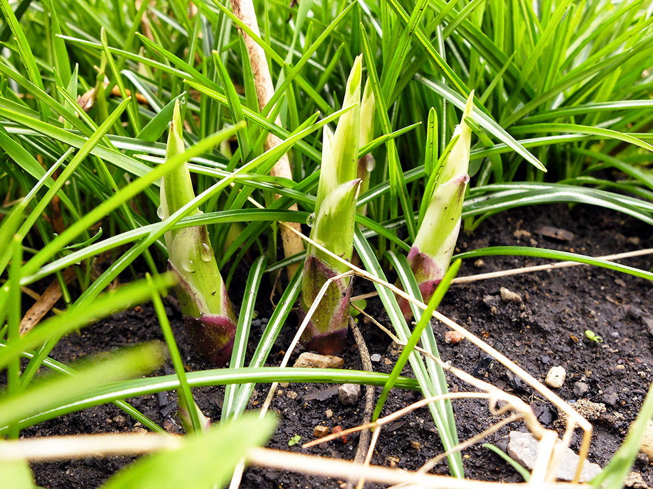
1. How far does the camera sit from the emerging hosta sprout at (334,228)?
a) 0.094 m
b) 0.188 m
b
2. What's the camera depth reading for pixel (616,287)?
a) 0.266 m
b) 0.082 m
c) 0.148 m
a
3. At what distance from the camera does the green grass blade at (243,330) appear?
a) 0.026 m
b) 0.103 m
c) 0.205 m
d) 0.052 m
c
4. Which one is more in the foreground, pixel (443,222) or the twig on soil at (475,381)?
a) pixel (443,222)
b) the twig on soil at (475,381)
b
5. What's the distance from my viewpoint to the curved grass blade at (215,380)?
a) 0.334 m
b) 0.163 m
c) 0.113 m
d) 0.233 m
b
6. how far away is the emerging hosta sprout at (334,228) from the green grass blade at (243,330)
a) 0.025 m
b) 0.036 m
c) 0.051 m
c
